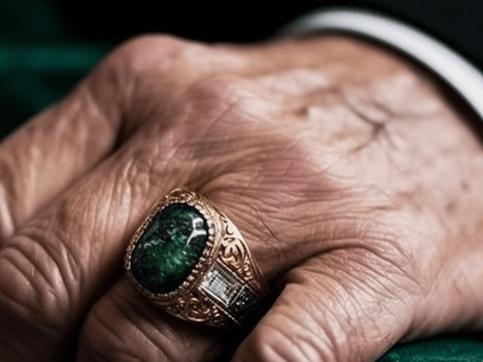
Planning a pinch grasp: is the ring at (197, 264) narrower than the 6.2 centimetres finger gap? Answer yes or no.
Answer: yes
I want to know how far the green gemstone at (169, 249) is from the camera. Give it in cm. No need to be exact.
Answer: 22 centimetres
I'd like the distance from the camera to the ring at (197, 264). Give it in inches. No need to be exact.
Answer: 9 inches
